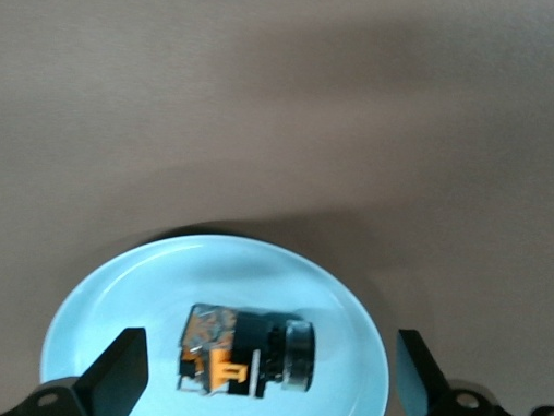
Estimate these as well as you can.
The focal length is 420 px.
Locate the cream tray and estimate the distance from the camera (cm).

This photo doesn't show any cream tray.

How far back from the lens is the surface at column 532, row 259? Use a full sentence.

From where the picture was taken, the surface at column 532, row 259 is about 22.3 cm away.

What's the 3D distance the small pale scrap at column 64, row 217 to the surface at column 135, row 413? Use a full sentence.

I can't answer that: there isn't a small pale scrap in the photo.

I want to know how far the surface at column 100, row 391 is from the camera. Use a full sentence.

From the lens, the surface at column 100, row 391 is about 12.1 cm away.

Please tell me the depth of the light blue plate at column 110, row 312 as seen from the camera. Use a full sentence.

The camera sees the light blue plate at column 110, row 312 at a depth of 23.3 cm.

